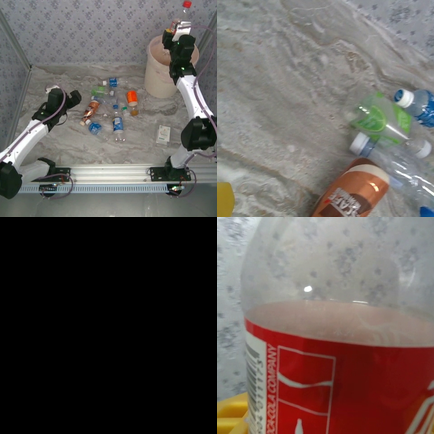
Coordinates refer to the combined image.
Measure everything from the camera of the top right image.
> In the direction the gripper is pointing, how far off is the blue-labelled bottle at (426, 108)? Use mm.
265 mm.
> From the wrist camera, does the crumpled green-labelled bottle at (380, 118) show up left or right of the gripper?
Right.
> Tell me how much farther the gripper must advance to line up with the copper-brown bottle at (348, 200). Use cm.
10.2 cm.
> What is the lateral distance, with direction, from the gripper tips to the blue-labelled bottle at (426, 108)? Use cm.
16.2 cm to the right.
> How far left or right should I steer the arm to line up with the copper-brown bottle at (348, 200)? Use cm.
1.6 cm to the right.
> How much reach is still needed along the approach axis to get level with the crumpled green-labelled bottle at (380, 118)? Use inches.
8.0 in.
